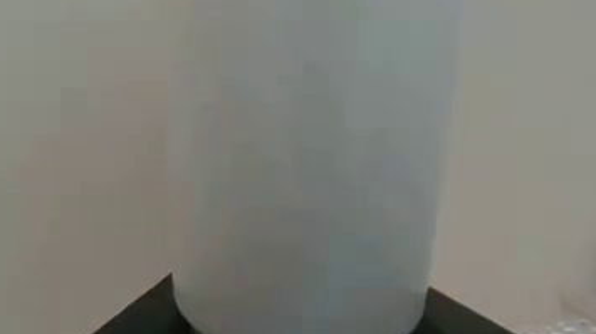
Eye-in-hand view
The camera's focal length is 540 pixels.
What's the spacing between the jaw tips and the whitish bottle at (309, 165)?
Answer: 4.5cm
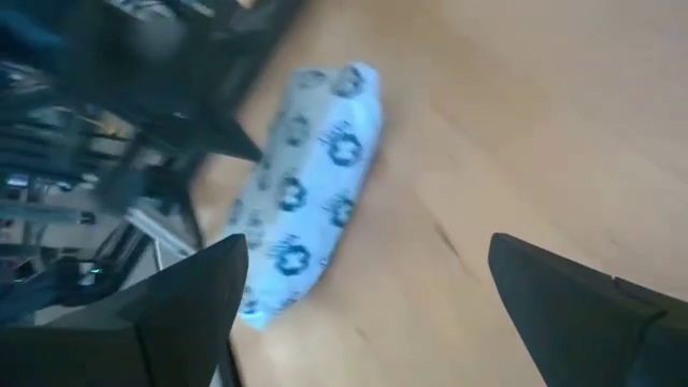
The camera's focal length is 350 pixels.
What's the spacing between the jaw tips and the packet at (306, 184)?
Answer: 13.9cm
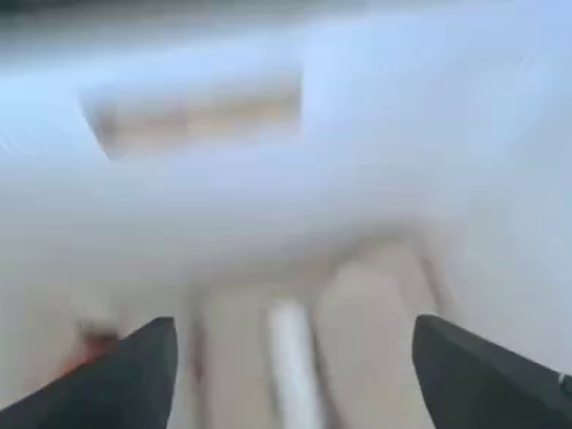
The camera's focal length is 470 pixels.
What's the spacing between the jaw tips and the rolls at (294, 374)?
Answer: 15.5cm
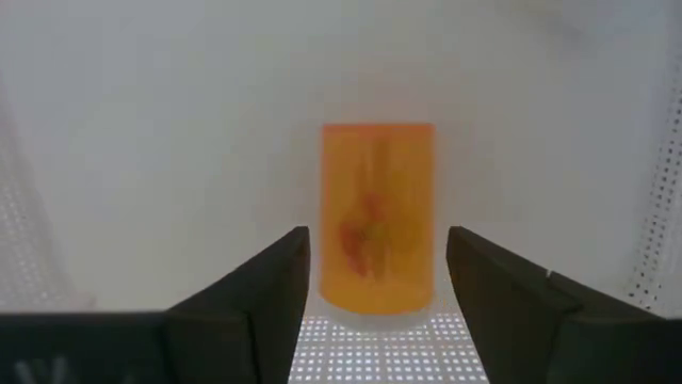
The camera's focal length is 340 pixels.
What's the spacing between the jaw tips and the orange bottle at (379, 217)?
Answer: 3.1cm
